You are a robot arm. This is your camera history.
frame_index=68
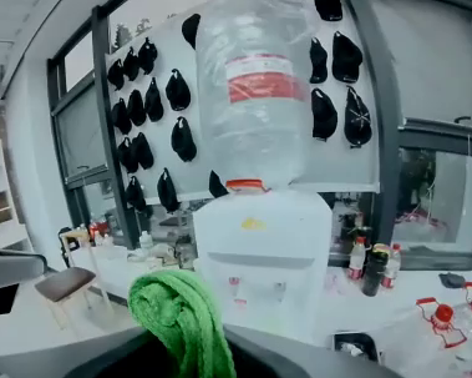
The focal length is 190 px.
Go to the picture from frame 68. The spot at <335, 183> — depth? 38.0 inches
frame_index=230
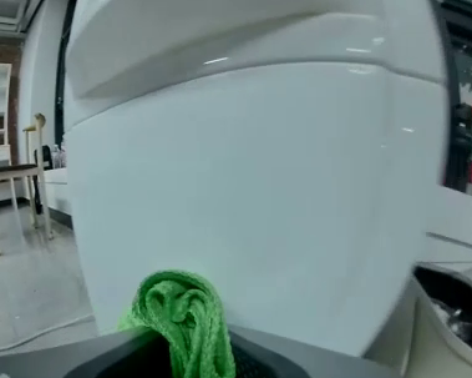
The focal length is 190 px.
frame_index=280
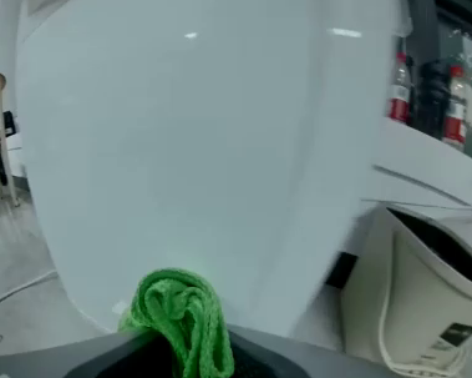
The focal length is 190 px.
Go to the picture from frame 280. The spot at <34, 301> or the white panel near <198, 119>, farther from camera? The spot at <34, 301>
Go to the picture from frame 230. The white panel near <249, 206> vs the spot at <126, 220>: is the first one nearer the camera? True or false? True
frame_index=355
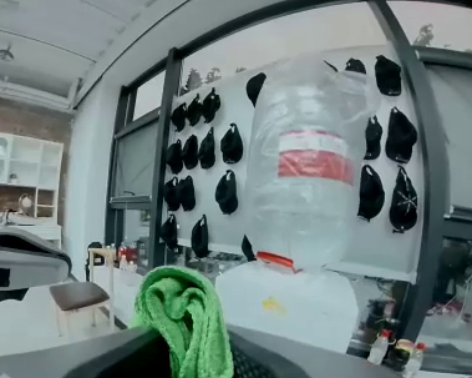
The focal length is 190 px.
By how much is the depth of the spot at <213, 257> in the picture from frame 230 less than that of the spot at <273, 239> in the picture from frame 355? 12.3 inches
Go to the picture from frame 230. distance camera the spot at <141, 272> 5.0 inches
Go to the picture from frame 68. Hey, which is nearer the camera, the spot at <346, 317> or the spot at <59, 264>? The spot at <346, 317>
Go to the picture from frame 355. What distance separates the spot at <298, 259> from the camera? 15.0 inches
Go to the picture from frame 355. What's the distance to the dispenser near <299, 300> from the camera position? 12.3 inches
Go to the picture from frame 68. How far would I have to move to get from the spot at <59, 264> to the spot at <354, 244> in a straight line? 103.7 inches
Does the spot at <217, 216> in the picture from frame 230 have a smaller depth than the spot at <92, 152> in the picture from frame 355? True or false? True
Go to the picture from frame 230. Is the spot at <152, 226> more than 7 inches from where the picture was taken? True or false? False
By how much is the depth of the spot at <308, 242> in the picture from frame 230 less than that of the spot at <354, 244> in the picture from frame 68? 29.1 inches
